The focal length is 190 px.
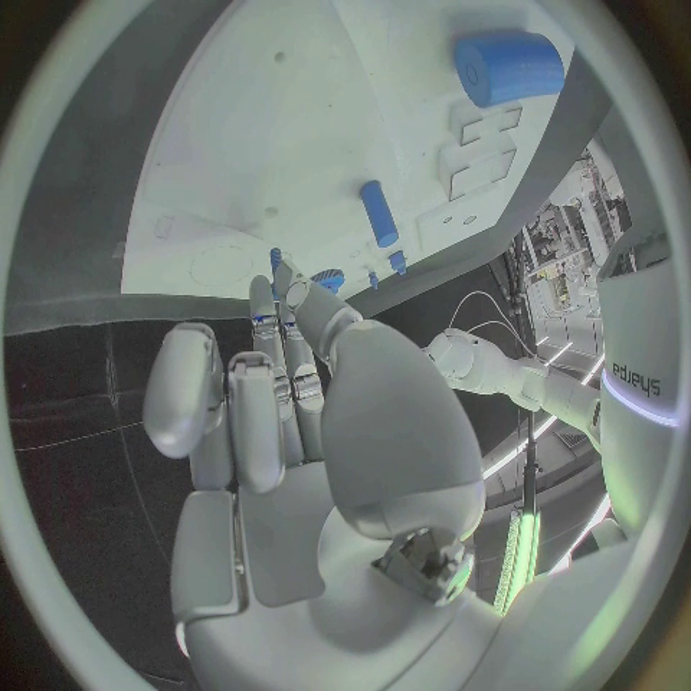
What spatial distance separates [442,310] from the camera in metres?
0.695

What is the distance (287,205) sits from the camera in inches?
4.94

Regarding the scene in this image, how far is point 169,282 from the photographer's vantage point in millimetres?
144

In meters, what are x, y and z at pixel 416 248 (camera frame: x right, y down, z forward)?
(0.125, -0.122, 0.279)

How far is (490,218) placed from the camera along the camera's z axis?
24.4cm

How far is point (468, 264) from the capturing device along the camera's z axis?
1.682 ft

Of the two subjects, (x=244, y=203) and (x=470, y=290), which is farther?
(x=470, y=290)

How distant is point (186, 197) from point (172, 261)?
7.1 cm

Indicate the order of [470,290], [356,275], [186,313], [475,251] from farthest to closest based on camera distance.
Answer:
[470,290] → [475,251] → [356,275] → [186,313]

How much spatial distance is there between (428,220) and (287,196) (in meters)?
0.178

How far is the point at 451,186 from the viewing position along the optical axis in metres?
0.128

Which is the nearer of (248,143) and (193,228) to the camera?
(248,143)

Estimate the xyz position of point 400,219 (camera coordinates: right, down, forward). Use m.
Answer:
(0.071, -0.113, 0.196)

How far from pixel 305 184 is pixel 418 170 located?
9.6 centimetres

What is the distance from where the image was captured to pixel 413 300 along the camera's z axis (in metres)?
0.738

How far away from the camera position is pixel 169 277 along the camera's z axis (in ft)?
0.452

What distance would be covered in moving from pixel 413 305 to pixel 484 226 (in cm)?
47.5

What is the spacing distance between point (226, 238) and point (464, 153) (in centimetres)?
19.7

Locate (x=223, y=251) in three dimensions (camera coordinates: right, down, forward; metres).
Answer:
(-0.103, -0.067, 0.148)

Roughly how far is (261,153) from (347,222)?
105 millimetres

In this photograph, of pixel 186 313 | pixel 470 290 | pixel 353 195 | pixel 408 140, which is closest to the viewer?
pixel 408 140

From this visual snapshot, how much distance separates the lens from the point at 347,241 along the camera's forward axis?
8.17 inches

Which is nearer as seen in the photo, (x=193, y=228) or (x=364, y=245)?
(x=193, y=228)
